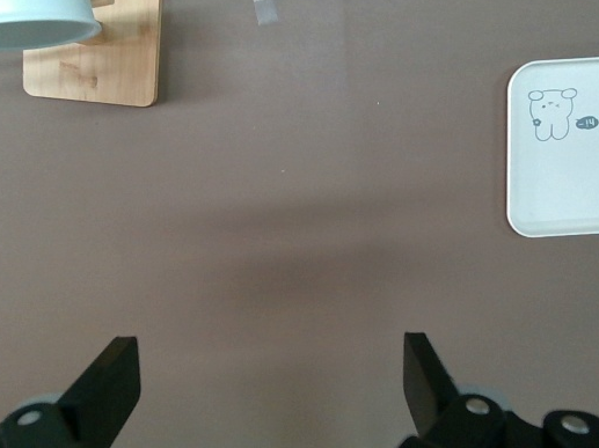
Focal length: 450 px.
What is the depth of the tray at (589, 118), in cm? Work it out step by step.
True size ≈ 21.7 cm
Edge pixels: (588, 59), (588, 233)
Apparent size = 233 − 59 = 174 px
Distance from the camera = focal length × true size ÷ apparent size = 450 × 21.7 ÷ 174 = 56.1 cm
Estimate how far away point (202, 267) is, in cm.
58.3
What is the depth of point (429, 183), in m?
0.564
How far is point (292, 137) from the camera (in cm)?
55.6
